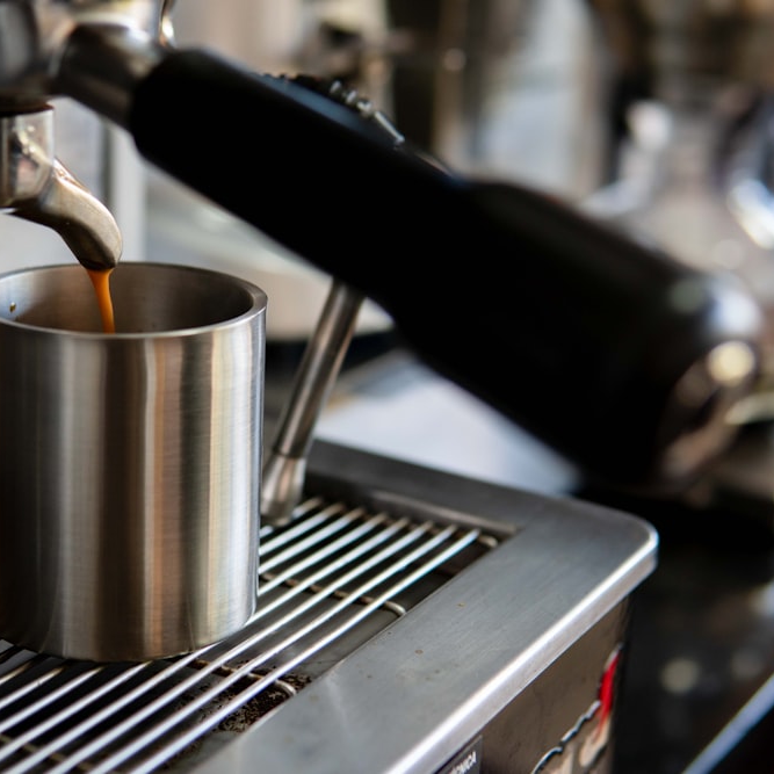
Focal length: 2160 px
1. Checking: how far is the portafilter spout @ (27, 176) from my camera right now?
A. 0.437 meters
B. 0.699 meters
A
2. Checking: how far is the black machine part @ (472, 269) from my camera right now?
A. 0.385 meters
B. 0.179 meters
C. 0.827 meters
A
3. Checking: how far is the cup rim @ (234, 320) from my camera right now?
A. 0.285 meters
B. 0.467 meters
B
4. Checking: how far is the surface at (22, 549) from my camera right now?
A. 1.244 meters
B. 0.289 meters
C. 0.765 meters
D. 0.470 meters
D
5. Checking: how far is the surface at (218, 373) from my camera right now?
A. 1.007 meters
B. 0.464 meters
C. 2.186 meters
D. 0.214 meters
B
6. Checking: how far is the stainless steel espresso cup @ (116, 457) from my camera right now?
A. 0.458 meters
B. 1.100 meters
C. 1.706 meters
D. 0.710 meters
A
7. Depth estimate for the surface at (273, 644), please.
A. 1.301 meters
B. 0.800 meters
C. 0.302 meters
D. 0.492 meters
D
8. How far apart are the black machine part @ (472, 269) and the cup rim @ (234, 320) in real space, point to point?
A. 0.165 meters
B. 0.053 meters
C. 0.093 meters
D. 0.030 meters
C
